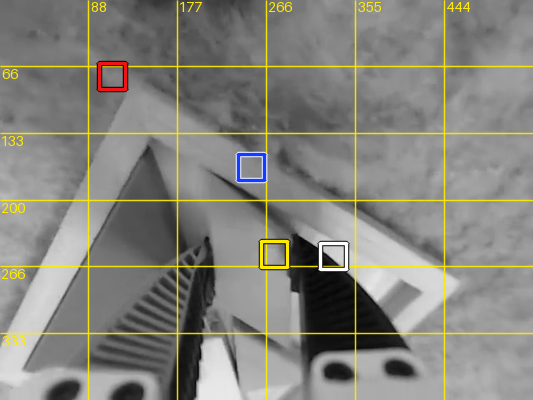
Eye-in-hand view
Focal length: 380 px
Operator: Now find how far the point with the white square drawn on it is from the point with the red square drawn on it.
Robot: ~8.7 centimetres.
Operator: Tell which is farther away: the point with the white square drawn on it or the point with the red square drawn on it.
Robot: The point with the white square drawn on it.
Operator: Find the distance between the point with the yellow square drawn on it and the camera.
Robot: ~11.6 centimetres.
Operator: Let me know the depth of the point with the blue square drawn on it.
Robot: ~10.4 centimetres.
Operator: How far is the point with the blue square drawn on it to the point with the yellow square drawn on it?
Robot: ~2.9 centimetres.
